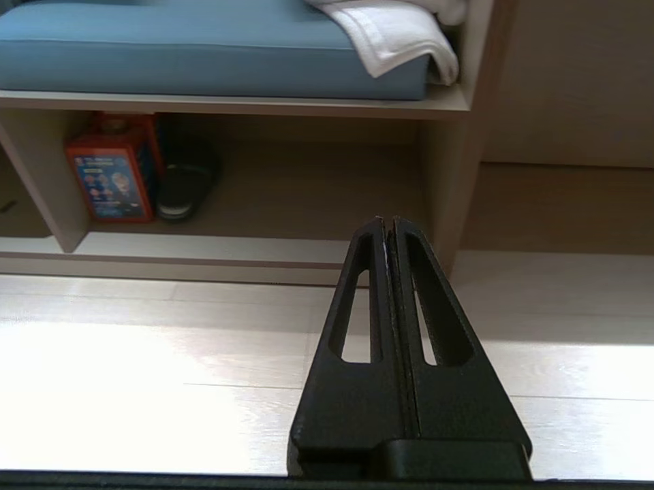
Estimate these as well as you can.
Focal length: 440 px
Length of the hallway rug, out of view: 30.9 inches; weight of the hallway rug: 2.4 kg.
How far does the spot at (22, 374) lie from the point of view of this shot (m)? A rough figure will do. 0.86 m
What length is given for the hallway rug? The hallway rug's length is given as 30.9 inches.
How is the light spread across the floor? Overexposed in bright patches, with shadow elsewhere
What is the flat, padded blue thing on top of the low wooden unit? It looks like a seat cushion.
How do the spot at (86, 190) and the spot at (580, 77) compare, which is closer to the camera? the spot at (86, 190)
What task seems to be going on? Unclear; the closed gripper is holding nothing near a low bench
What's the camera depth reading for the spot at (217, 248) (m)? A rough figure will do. 0.99 m
